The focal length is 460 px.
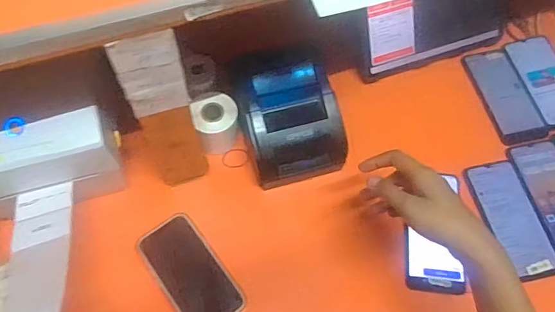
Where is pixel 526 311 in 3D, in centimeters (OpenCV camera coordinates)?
(22.1, 13.8, 41.0)

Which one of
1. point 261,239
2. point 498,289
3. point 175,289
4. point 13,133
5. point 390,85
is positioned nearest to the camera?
point 498,289

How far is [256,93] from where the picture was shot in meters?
0.595

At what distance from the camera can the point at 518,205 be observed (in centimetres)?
64.5

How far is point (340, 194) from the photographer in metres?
0.623

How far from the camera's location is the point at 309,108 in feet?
2.001

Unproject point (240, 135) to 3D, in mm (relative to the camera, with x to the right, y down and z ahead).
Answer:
(-53, -30, 667)

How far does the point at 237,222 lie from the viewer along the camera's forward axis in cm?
64.5

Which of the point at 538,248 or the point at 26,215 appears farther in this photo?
the point at 538,248

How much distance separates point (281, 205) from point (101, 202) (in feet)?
0.779

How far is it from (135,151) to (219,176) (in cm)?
12.1

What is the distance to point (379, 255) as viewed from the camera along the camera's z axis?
23.46 inches

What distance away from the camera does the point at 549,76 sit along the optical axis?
2.417 feet

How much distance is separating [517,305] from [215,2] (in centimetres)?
37.5

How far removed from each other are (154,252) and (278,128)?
0.223 m

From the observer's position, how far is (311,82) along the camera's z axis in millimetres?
613

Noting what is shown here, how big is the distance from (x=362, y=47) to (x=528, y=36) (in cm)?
31.9

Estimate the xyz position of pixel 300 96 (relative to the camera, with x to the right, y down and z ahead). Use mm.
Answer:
(30, -78, 608)

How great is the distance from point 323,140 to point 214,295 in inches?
9.53

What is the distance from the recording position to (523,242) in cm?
62.8

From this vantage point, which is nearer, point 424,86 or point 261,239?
point 261,239

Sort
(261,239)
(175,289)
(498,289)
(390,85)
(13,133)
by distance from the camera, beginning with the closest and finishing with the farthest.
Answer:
(498,289)
(13,133)
(175,289)
(261,239)
(390,85)

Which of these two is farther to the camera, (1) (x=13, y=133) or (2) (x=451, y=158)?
(2) (x=451, y=158)
